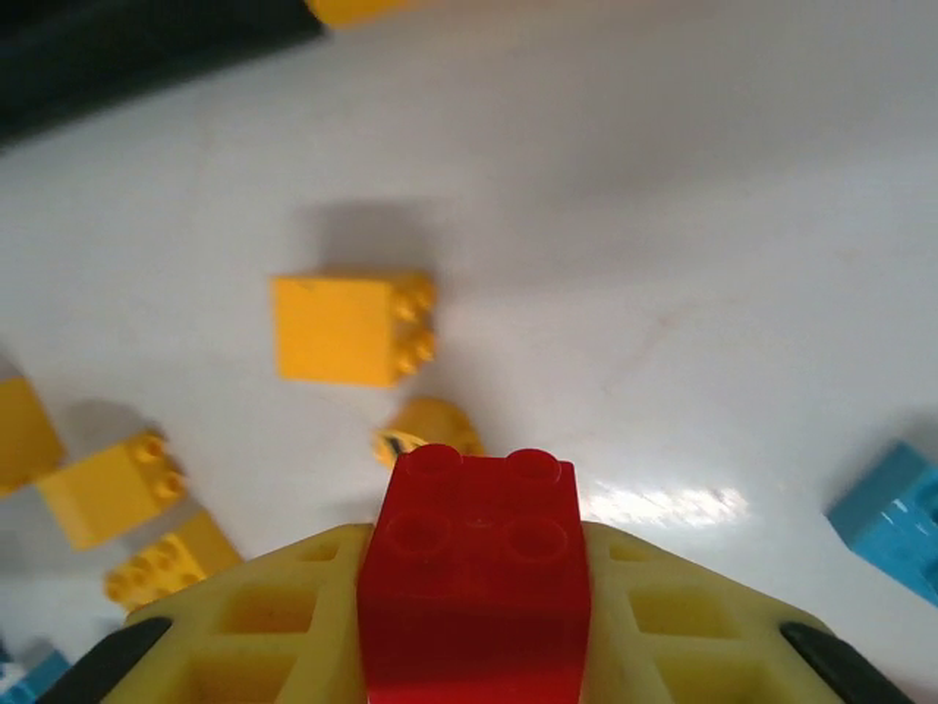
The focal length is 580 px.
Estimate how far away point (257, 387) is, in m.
0.216
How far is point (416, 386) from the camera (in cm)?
20.1
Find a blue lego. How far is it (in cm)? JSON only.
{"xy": [887, 517], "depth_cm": 15.6}
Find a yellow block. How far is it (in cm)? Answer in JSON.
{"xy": [125, 484], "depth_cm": 21.8}
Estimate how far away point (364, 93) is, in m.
0.180
